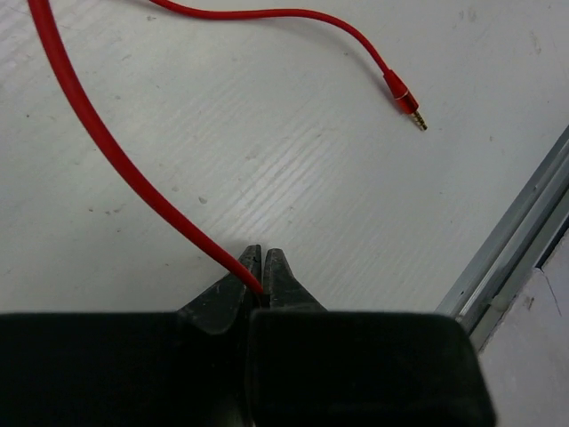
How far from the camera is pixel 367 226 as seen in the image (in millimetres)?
173

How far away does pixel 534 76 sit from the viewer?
0.211 meters

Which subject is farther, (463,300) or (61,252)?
(463,300)

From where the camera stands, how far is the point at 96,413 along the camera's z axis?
0.029 meters

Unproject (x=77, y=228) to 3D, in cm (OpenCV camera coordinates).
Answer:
(-7.3, 0.4, 12.7)

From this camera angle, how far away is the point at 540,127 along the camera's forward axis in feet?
0.707

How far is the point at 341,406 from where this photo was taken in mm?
29

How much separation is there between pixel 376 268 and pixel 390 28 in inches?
4.70

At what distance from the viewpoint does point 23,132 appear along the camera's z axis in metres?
0.119

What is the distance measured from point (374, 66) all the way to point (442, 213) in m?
0.086

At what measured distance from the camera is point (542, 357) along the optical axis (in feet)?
0.742

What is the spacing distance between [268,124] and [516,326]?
19.8 cm

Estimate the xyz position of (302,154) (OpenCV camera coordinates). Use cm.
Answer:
(1.1, -2.8, 15.8)

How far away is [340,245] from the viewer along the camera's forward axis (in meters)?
0.168

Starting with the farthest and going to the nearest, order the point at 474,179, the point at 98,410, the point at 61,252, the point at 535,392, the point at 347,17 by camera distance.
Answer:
the point at 535,392, the point at 474,179, the point at 347,17, the point at 61,252, the point at 98,410

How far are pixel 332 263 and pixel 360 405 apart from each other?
13.9cm

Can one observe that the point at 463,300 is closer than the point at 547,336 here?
Yes
